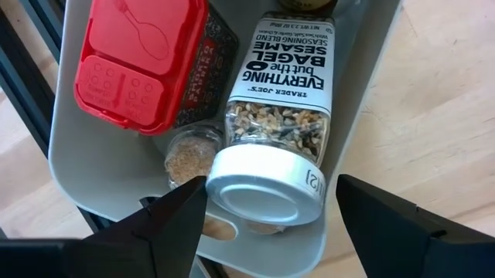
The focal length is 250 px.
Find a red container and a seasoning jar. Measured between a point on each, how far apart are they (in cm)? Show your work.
Red container: at (160, 45), depth ≈ 10.2 cm
Seasoning jar: at (267, 184), depth ≈ 8.5 cm
Difference in the image plane ≈ 6.8 cm
Depth difference = 10.2 - 8.5 = 1.7 cm
Total distance = √(difference in the image plane² + depth difference²) = √(6.8² + 1.7²) = 7.0 cm
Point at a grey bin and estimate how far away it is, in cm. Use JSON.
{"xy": [105, 159], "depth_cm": 14.6}
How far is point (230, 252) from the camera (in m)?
0.127
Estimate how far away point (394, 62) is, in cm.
16.4
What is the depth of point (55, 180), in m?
0.125
